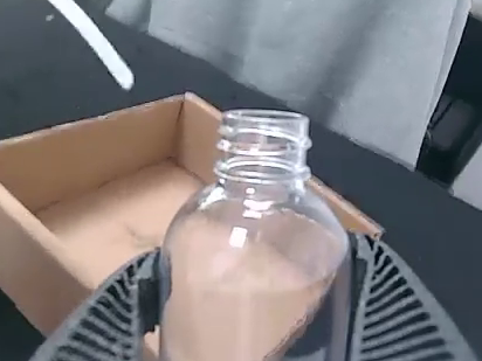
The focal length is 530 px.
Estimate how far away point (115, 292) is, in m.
0.11
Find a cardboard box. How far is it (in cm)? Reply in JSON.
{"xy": [60, 205], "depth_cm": 30.0}
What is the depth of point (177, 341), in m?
0.11
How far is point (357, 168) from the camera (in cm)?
44.6
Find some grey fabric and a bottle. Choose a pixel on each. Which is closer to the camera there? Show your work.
Grey fabric: at (328, 1), depth ~ 45.7 cm
Bottle: at (255, 284), depth ~ 10.6 cm
Comparison: 10.6 < 45.7
Closer to the camera: bottle
